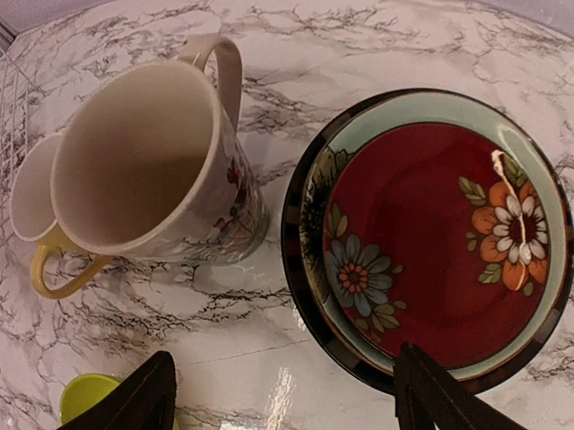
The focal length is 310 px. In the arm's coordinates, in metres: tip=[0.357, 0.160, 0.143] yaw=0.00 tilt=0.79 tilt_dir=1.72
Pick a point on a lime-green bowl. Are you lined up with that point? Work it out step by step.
Lime-green bowl: pixel (86, 390)
Going straight down, the gripper lands at: (307, 337)
Error right in the picture ~ -0.177 m
Error up in the picture ~ -0.056 m
Picture right, in the arm's axes = (cos(yaw), sin(yaw)) = (cos(0.00), sin(0.00)) = (1.000, 0.000)
Picture up, in the arm's axes = (-sin(yaw), cos(yaw)) = (0.000, 1.000)
Move = error right * picture right + error up * picture up = -0.177 * (1.000, 0.000) + (-0.056) * (0.000, 1.000) = (-0.177, -0.056) m
New position = tip + move = (0.357, 0.160) + (-0.177, -0.056) = (0.180, 0.104) m
Distance to move = sqrt((-0.177)**2 + (-0.056)**2) = 0.186 m
Lined up (within 0.02 m)? 0.186 >= 0.02, so no
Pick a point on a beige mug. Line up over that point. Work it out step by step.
Beige mug: pixel (154, 183)
Going straight down, the gripper lands at: (307, 337)
Error right in the picture ~ -0.095 m
Error up in the picture ~ 0.103 m
Picture right, in the arm's axes = (cos(yaw), sin(yaw)) = (cos(0.00), sin(0.00)) = (1.000, 0.000)
Picture up, in the arm's axes = (-sin(yaw), cos(yaw)) = (0.000, 1.000)
Move = error right * picture right + error up * picture up = -0.095 * (1.000, 0.000) + 0.103 * (0.000, 1.000) = (-0.095, 0.103) m
New position = tip + move = (0.357, 0.160) + (-0.095, 0.103) = (0.262, 0.263) m
Distance to move = sqrt((-0.095)**2 + 0.103**2) = 0.140 m
Already lined up (within 0.02 m)? 0.140 >= 0.02, so no
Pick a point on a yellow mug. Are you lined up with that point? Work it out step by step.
Yellow mug: pixel (34, 224)
Going straight down, the gripper lands at: (307, 337)
Error right in the picture ~ -0.196 m
Error up in the picture ~ 0.072 m
Picture right, in the arm's axes = (cos(yaw), sin(yaw)) = (cos(0.00), sin(0.00)) = (1.000, 0.000)
Picture up, in the arm's axes = (-sin(yaw), cos(yaw)) = (0.000, 1.000)
Move = error right * picture right + error up * picture up = -0.196 * (1.000, 0.000) + 0.072 * (0.000, 1.000) = (-0.196, 0.072) m
New position = tip + move = (0.357, 0.160) + (-0.196, 0.072) = (0.161, 0.232) m
Distance to move = sqrt((-0.196)**2 + 0.072**2) = 0.209 m
Lined up (within 0.02 m)? 0.209 >= 0.02, so no
